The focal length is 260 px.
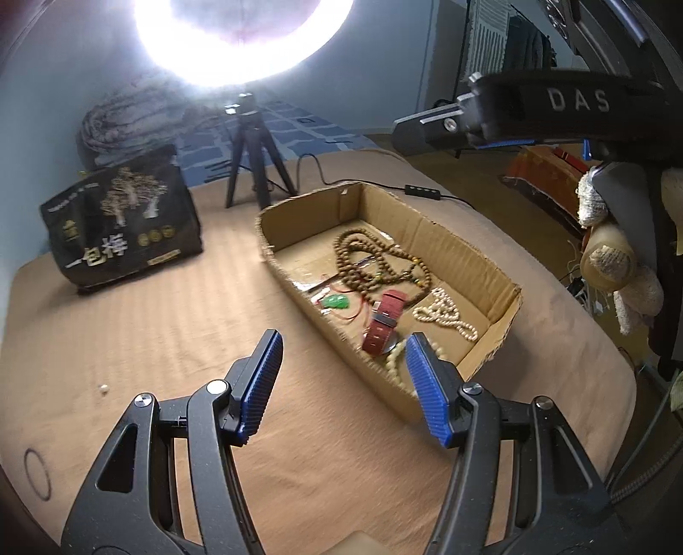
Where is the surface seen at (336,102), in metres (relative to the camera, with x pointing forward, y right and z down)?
(1.551, -0.041, -1.149)

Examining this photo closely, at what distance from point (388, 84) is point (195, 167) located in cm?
168.6

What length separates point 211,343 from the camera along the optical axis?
0.234 metres

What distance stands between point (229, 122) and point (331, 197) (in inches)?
33.52

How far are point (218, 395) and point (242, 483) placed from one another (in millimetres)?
155

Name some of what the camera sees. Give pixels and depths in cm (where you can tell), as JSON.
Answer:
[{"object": "white pearl strand", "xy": [448, 311]}, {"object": "brown wooden bead necklace", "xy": [371, 260]}, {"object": "black snack bag", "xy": [124, 226], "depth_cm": 24.9}, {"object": "shallow cardboard box", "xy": [452, 252], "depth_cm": 28.8}, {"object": "black hair tie", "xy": [37, 473]}, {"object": "red-strapped watch", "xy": [384, 324], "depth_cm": 19.6}]

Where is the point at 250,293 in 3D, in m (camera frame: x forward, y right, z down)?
(0.284, -0.103, 0.027)

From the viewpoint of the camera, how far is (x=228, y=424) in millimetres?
62

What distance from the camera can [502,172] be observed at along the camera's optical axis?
5.199ft

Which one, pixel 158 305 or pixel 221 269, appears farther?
pixel 221 269

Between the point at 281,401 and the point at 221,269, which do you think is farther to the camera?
the point at 221,269

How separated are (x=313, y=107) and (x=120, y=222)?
5.334ft

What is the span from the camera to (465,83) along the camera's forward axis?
1.391 meters

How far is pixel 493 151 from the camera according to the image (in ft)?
6.329

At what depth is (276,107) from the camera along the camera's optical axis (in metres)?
1.120

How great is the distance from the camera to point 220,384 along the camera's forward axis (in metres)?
0.075

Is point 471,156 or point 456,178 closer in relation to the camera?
point 456,178

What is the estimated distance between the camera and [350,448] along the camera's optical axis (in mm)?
178
